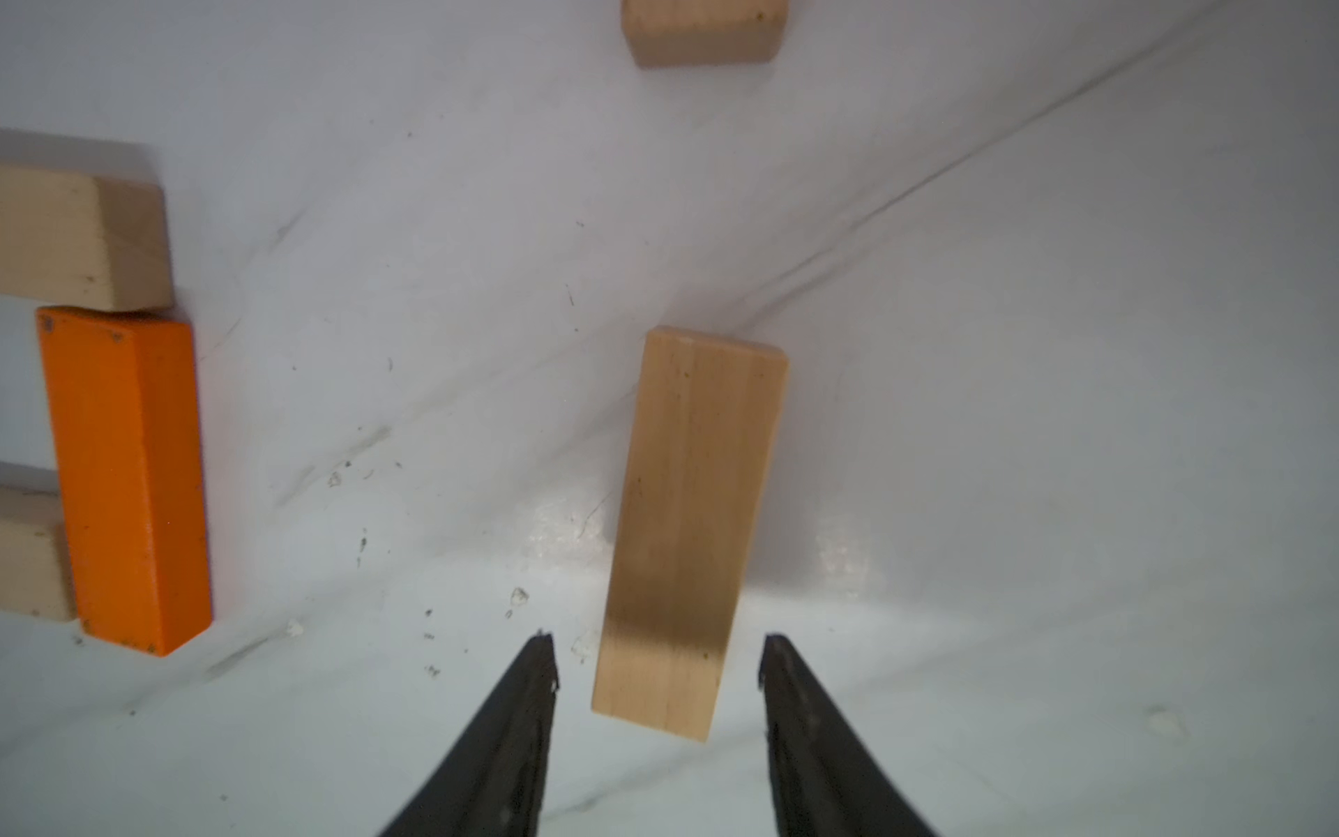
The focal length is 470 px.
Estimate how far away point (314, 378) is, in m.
0.119
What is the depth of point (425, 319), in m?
0.112
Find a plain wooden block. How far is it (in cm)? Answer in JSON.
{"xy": [118, 254], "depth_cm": 10.5}
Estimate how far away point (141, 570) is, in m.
0.121
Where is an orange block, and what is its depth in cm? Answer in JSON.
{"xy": [118, 361], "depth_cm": 10.8}
